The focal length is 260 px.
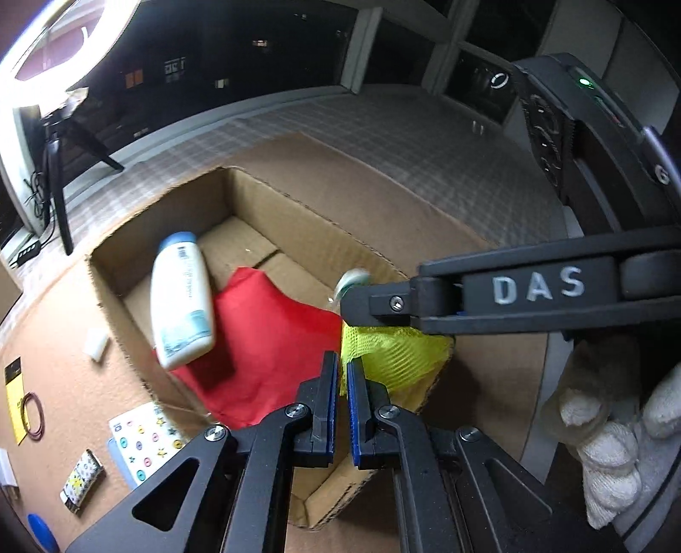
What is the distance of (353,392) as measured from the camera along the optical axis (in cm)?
9.4

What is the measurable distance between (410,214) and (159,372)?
0.33 metres

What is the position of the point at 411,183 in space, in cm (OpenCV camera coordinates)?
(11.3, -17.4, 39.1)

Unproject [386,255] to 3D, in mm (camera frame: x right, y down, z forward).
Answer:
(49, -38, 284)

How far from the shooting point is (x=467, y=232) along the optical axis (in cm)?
34.4

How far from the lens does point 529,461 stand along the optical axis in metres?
0.17

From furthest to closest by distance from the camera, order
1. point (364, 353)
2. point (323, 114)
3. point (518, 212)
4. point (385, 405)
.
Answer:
point (323, 114) > point (518, 212) > point (364, 353) > point (385, 405)

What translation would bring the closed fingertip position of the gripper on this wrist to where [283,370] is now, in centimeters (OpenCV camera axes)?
(-3.4, 1.1, 1.3)

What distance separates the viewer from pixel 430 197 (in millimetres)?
379

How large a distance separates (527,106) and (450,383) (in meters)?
0.22

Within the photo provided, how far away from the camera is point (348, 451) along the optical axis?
0.17 meters

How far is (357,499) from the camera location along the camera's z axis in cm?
14.8

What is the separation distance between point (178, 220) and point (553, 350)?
467 mm

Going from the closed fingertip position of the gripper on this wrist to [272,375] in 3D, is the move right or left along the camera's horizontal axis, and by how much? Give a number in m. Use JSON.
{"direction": "left", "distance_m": 0.040}

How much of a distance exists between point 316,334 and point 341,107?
2.100 feet

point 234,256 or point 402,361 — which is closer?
point 402,361

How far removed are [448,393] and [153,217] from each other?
0.31 m

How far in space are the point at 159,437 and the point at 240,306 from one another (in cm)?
12.8

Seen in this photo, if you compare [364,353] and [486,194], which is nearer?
[364,353]

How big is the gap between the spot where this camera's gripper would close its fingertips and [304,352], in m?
0.03

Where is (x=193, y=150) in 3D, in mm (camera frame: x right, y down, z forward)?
(-255, -239, 349)

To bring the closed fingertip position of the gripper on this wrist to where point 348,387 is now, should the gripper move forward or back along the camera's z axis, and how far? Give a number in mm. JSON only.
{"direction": "back", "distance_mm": 29}

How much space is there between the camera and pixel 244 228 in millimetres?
258

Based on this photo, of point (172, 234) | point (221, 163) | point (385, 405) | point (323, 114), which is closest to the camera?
point (385, 405)

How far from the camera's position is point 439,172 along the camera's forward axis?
44.2cm

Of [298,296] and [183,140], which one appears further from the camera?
[183,140]

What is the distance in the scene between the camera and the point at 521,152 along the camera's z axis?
0.83m
